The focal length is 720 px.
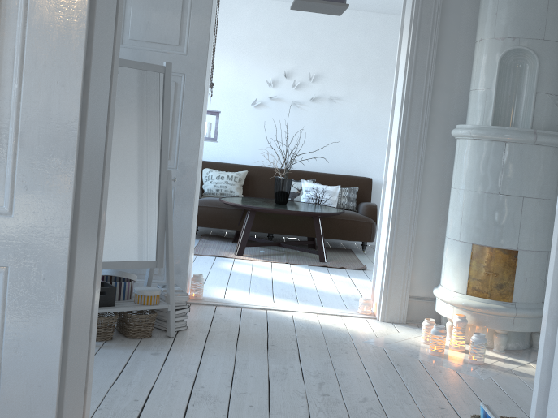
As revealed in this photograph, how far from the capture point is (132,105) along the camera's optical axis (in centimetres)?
391

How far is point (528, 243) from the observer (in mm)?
4181

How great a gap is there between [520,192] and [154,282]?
234 centimetres

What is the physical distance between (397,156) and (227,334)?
1630 mm

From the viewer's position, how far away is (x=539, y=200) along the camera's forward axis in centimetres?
417

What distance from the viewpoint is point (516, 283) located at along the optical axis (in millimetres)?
4198

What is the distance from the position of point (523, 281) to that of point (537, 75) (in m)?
1.21

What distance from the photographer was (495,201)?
13.8 ft

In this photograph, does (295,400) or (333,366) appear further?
(333,366)

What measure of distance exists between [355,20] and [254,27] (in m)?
1.21

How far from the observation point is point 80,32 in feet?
5.26

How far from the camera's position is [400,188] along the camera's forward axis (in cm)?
471

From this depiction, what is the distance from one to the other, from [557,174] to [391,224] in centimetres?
110

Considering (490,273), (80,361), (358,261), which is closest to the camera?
(80,361)

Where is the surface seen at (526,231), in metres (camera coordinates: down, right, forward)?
(0.13, 1.46, 4.17)

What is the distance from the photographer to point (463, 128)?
4.35 metres

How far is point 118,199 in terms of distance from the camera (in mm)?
3878

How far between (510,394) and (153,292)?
75.2 inches

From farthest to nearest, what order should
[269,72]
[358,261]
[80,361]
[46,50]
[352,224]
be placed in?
[269,72] → [352,224] → [358,261] → [80,361] → [46,50]

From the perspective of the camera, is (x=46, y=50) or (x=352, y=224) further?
(x=352, y=224)

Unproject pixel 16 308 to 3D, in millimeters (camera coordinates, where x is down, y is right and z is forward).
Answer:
(222, -581, 1640)

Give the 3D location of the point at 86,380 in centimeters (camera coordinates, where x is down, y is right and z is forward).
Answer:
(47, -53, 202)

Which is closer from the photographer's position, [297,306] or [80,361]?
[80,361]
